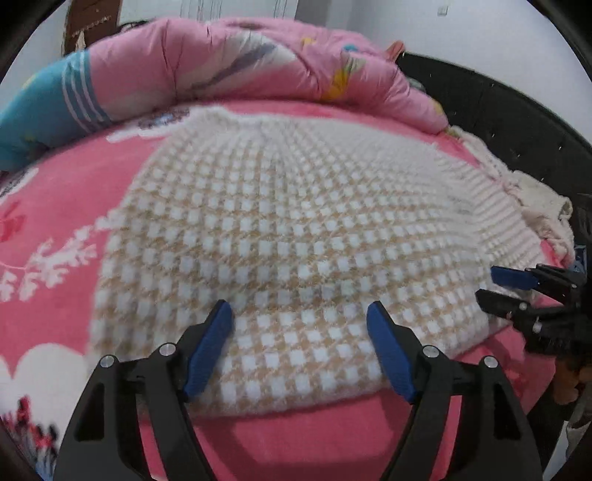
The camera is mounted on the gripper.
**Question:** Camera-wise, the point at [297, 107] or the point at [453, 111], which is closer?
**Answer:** the point at [297, 107]

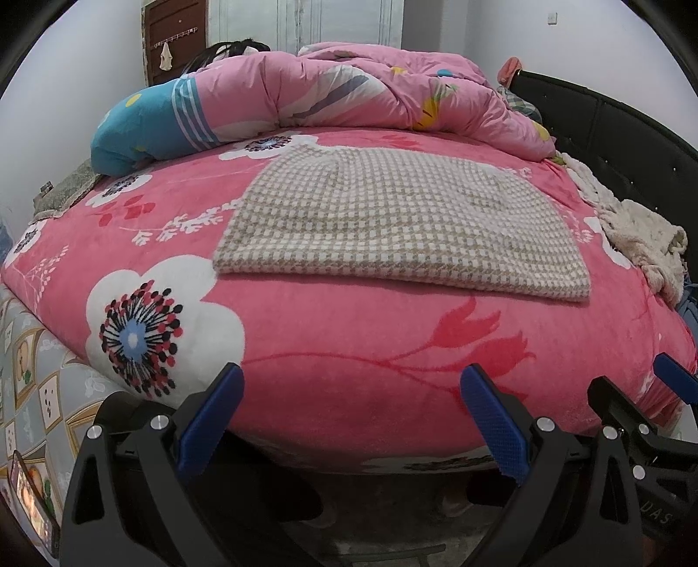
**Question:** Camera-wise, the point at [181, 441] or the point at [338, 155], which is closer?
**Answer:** the point at [181, 441]

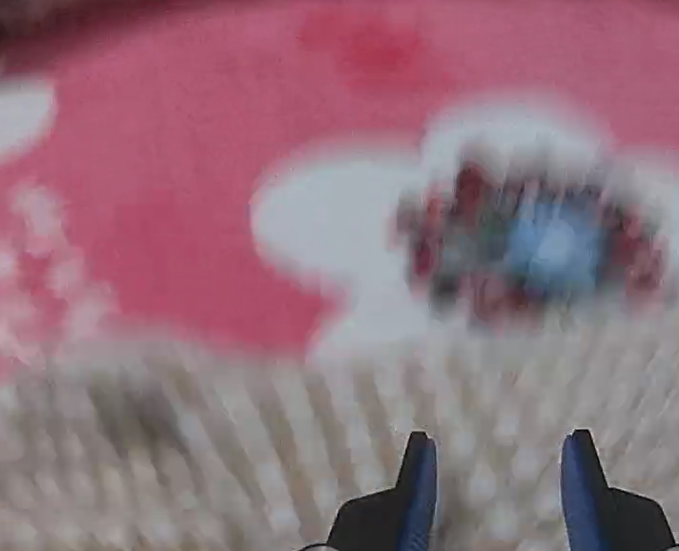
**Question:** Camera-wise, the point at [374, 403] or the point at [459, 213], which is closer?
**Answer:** the point at [374, 403]

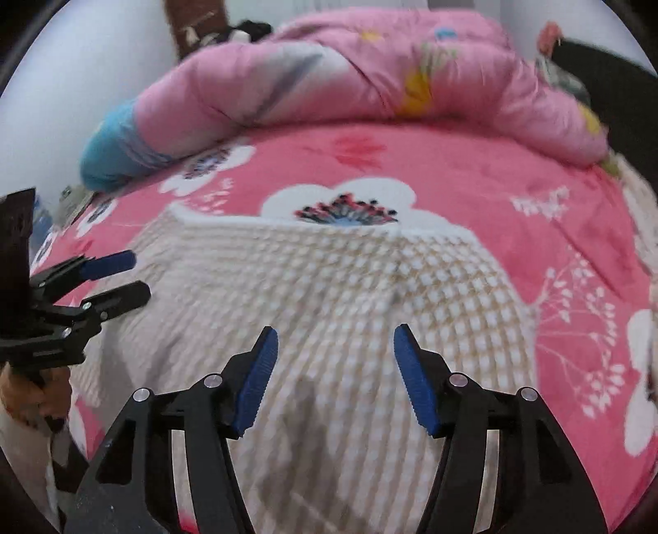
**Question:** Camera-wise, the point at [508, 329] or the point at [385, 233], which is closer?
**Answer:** the point at [508, 329]

